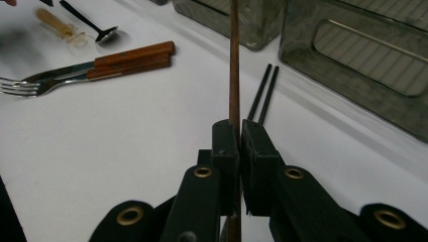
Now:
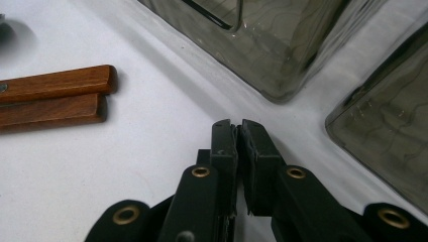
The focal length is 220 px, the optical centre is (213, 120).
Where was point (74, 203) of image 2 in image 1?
[160, 97]
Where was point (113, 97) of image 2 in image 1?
[173, 56]
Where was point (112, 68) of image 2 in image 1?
[173, 42]
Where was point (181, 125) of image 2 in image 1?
[208, 64]
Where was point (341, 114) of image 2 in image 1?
[280, 45]
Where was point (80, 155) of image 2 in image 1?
[160, 80]
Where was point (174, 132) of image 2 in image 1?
[205, 67]
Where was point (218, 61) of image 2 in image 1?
[225, 36]
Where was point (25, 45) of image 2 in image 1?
[125, 40]
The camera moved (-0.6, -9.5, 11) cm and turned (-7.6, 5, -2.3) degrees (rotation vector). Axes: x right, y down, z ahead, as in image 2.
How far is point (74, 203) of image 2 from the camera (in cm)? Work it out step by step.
Match in image 1: (160, 97)
Lens distortion: small
With the camera's turn undone = (160, 97) rotated by (7.6, -5, 2.3) degrees = (139, 63)
Parallax in y = 63 - 203 = -140 px
Pixels from centre = 63 - 120 = -57 px
Depth = (focal length * move down - pixels from centre * move ahead) / parallax = (220 * (-9.5) - (-57) * 11) / (-140) = (-2090 - (-627)) / (-140) = -1463 / (-140) = 10.4 cm
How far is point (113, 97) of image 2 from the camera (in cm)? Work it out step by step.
Match in image 1: (173, 56)
Lens distortion: small
With the camera's turn undone = (173, 56) rotated by (7.6, -5, 2.3) degrees = (154, 19)
Parallax in y = 19 - 97 = -78 px
Pixels from centre = 19 - 120 = -101 px
Depth = (focal length * move down - pixels from centre * move ahead) / parallax = (220 * (-9.5) - (-101) * 11) / (-78) = (-2090 - (-1111)) / (-78) = -979 / (-78) = 12.6 cm
